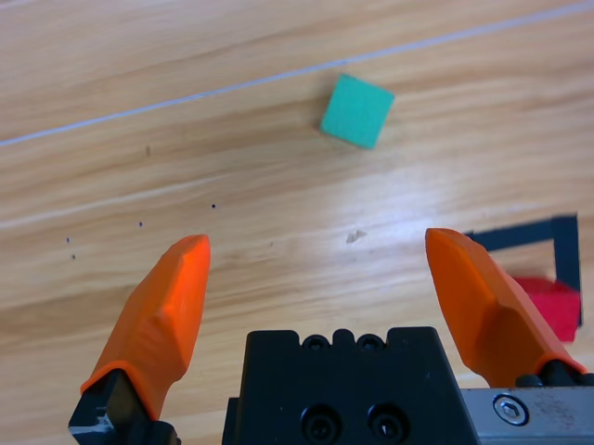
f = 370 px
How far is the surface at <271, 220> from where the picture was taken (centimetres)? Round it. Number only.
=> 31
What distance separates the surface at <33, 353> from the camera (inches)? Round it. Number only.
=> 14
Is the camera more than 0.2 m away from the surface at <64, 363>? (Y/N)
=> Y
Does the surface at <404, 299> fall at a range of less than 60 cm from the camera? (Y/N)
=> Y
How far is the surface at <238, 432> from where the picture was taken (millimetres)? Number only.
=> 62
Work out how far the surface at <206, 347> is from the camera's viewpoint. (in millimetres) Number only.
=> 337
